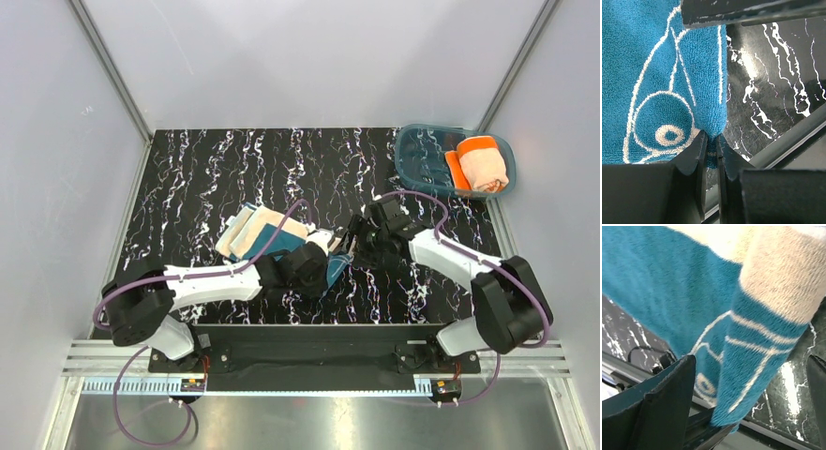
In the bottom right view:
What is the separation between the fingertips and the teal towel at (768, 323)? Tell me briefly.
It measures 2.3 cm.
